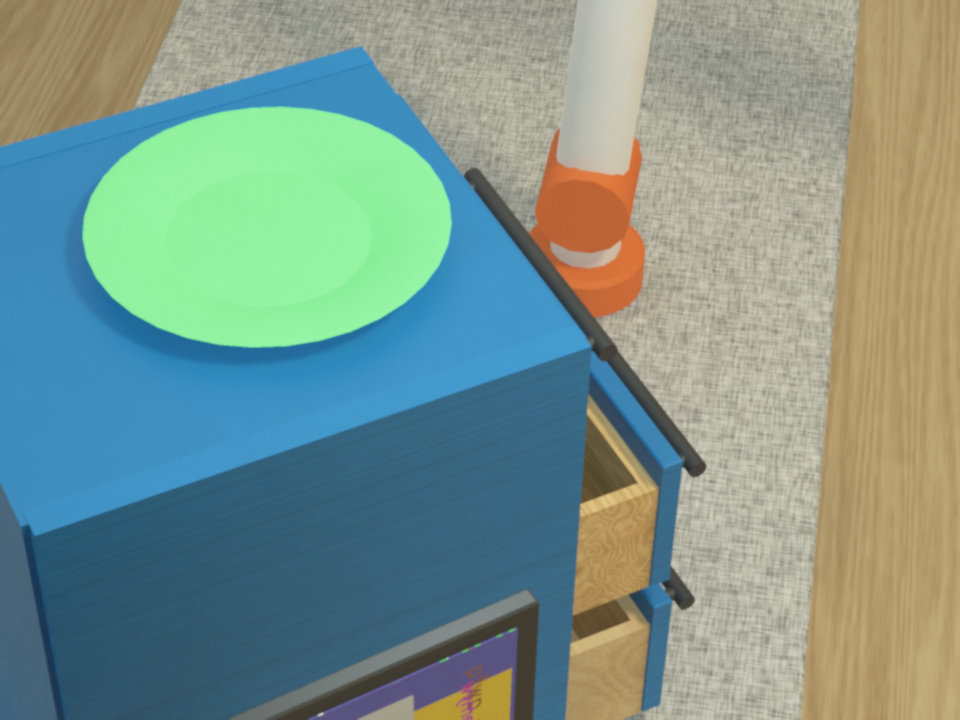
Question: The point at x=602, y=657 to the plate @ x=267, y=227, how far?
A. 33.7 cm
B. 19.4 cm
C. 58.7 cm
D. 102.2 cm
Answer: A

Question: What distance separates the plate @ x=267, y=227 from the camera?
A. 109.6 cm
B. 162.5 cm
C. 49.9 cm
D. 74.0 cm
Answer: A

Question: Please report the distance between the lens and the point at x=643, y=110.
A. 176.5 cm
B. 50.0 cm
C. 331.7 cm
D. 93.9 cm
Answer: A

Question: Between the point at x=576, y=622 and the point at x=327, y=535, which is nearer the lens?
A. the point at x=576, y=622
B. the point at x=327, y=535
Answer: B

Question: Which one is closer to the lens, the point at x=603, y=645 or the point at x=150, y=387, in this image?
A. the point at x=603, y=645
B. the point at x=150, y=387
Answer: B

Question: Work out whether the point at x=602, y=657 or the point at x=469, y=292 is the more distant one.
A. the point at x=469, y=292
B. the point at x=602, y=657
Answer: B

